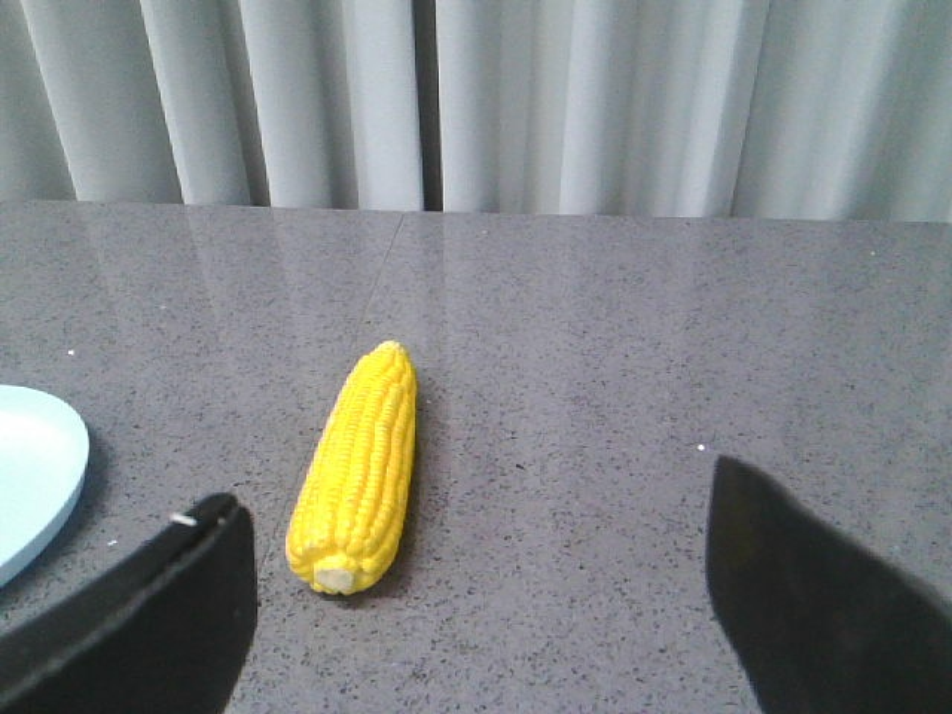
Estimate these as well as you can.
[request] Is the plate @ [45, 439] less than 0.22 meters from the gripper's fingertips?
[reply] No.
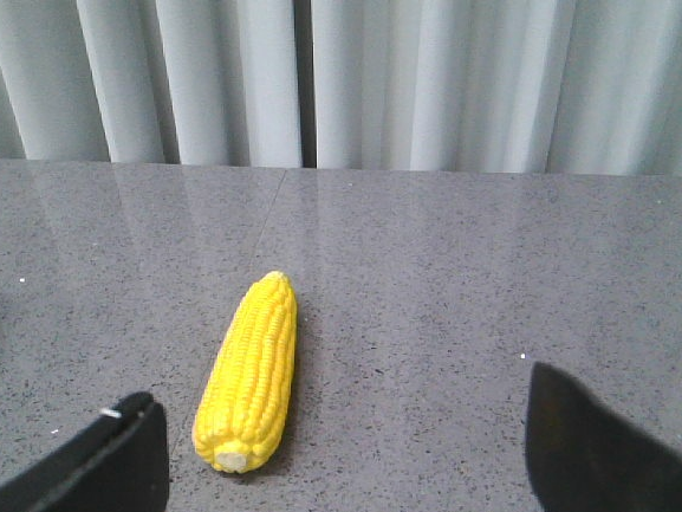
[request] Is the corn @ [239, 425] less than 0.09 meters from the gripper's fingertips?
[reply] No.
